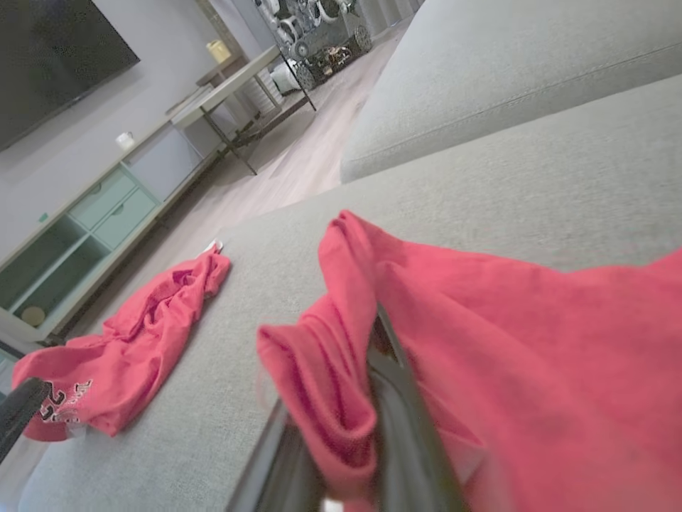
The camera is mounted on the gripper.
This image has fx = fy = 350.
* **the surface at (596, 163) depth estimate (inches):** 8.8
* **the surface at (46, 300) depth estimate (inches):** 71.0
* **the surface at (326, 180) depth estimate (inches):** 59.6
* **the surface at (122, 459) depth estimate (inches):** 11.4
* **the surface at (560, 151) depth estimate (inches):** 10.1
